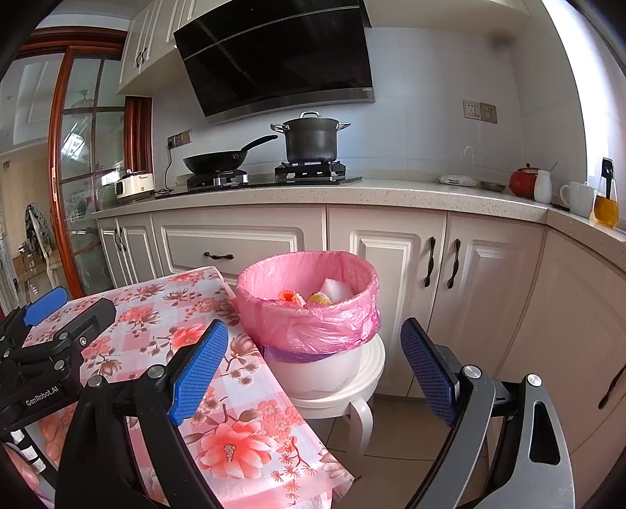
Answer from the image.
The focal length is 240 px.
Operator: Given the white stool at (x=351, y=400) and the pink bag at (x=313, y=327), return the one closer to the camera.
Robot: the pink bag
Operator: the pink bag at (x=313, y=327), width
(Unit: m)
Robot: 0.211 m
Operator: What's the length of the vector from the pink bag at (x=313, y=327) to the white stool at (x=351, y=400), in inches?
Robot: 8.9 in
